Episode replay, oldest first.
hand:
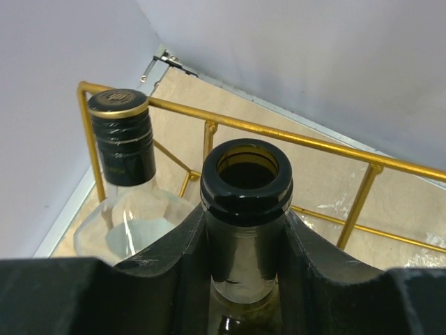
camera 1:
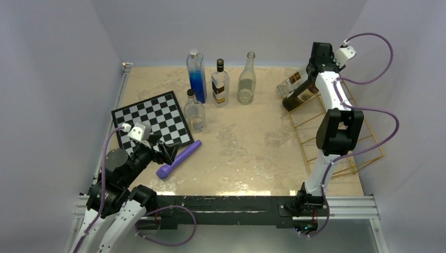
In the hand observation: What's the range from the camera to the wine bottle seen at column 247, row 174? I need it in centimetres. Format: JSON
{"answer_cm": 11.5}

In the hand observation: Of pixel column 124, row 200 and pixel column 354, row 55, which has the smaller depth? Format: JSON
{"answer": "pixel column 124, row 200"}

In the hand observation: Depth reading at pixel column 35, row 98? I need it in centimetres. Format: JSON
{"answer_cm": 33.1}

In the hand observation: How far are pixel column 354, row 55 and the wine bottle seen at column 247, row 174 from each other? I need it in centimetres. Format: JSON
{"answer_cm": 20.1}

